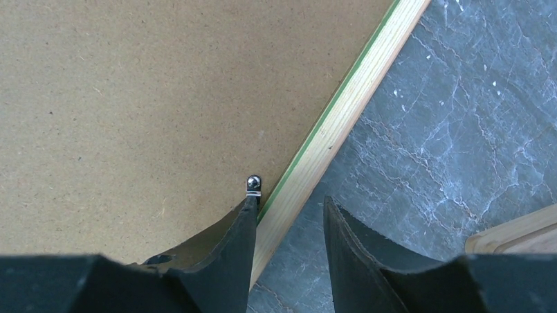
the hardboard at pixel (165, 93) z-depth: 5.5 in
the hardboard at pixel (165, 93) lateral displacement: Left 2.3 in
